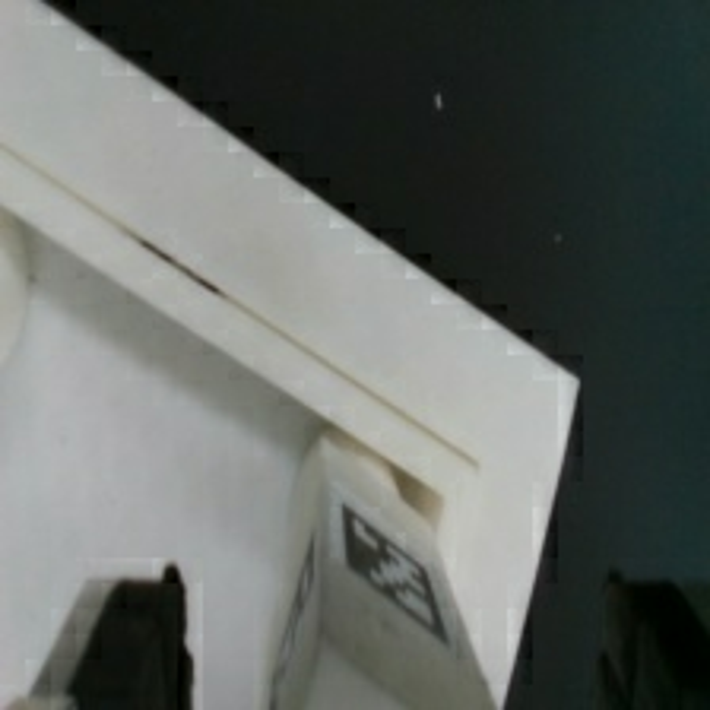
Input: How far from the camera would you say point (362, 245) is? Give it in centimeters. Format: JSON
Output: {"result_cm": 12.0}
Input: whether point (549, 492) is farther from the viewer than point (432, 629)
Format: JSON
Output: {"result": true}
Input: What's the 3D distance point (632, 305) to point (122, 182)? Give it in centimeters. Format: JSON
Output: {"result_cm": 14.6}
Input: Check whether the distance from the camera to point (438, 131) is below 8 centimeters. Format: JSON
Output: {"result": false}
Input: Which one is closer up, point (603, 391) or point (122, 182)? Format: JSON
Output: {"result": "point (122, 182)"}
